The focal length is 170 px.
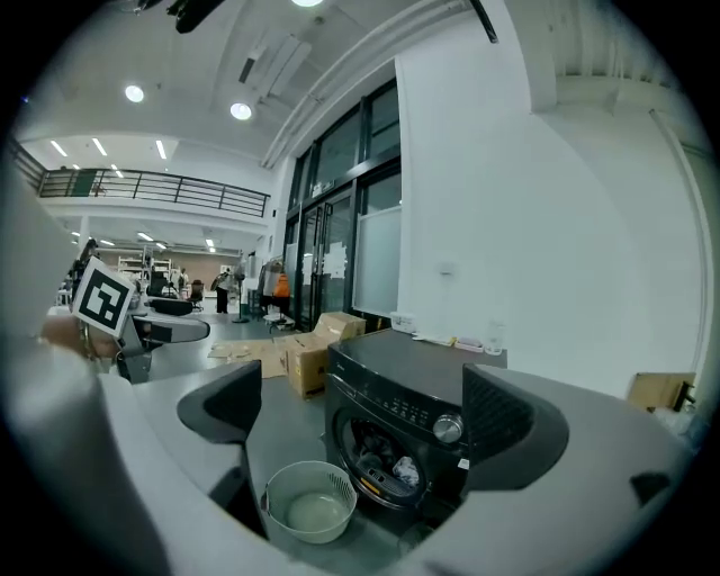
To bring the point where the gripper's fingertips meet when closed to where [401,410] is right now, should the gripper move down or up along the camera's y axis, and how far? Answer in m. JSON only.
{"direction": "down", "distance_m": 0.270}

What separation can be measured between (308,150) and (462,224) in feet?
15.245

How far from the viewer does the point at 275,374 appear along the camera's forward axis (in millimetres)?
1677

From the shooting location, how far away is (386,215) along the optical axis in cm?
189.8

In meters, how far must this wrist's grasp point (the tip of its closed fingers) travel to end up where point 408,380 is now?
0.376

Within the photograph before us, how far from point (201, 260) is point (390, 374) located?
23.569 ft

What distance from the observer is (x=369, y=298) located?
6.784ft

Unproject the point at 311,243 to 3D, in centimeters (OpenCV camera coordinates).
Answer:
(-92.5, -77.8, 314.0)

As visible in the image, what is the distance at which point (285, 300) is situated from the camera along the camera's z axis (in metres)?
3.218

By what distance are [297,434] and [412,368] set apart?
1.108 m

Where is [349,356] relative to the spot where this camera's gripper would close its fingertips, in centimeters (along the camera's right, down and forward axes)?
(-2.6, 18.9, 43.5)

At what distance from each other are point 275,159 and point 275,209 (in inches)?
71.91

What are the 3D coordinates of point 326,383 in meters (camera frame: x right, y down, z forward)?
(-0.131, 0.402, 0.622)

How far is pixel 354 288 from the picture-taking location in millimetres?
2235

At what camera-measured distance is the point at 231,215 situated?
12.505ft

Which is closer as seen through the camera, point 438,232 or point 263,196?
point 438,232

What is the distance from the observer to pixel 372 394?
17.25 inches

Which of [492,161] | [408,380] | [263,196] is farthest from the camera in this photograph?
[263,196]

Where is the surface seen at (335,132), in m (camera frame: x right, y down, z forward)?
(-0.512, -3.334, 2.960)

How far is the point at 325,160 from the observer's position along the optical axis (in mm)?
3146

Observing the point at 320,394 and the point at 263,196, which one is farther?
the point at 263,196

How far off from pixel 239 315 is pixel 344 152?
459.2cm

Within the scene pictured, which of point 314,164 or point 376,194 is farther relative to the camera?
point 314,164

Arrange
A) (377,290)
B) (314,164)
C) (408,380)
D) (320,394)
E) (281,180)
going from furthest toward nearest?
(281,180), (314,164), (377,290), (320,394), (408,380)

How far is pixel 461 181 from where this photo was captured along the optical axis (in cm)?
98.0

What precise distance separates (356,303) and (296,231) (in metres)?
2.661

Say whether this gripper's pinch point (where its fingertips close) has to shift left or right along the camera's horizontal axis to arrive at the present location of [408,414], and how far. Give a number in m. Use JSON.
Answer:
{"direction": "right", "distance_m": 0.131}
